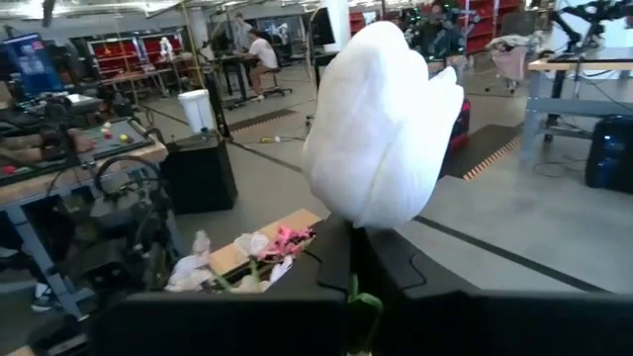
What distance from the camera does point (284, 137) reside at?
13.202 ft

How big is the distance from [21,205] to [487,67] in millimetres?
6591

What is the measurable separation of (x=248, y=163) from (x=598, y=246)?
9.620 ft

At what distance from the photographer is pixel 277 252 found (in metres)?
0.71

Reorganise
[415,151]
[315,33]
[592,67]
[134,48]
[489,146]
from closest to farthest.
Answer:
1. [415,151]
2. [592,67]
3. [489,146]
4. [315,33]
5. [134,48]

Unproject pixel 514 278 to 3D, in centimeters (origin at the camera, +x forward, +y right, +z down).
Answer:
(162.5, 101.7, 52.6)

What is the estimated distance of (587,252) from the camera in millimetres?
1709

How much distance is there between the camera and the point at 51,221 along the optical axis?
159.5cm

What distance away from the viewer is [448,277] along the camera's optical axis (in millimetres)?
64

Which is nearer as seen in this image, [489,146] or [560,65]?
[560,65]

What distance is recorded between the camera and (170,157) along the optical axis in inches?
97.16

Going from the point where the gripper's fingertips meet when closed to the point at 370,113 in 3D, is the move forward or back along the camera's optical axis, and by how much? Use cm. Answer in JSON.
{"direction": "back", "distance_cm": 2.4}

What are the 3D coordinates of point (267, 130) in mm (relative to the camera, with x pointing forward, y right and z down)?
(4382, -649, -616)

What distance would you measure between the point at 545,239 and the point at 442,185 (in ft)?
2.75

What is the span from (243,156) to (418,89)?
3748mm

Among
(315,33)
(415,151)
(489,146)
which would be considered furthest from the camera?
(315,33)

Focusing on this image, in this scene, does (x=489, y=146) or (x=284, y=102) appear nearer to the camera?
(x=489, y=146)

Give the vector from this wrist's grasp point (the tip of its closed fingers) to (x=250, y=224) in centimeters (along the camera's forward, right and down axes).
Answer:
(227.9, -49.0, 35.0)

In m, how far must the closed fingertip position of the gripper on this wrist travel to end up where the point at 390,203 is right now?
0.03

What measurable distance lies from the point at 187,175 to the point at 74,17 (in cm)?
382.7

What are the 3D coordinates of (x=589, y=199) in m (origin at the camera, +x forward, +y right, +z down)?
(2.123, 1.831, 0.160)

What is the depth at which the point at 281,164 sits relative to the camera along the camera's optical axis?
3.34m

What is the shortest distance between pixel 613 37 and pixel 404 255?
3.68 m

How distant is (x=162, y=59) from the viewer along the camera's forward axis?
16.370 ft

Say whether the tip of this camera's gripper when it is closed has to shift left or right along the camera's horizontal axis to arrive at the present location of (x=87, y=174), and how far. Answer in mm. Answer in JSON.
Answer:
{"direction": "left", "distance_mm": 1070}

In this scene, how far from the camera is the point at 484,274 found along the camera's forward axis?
167.2 centimetres

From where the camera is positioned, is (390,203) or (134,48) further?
(134,48)
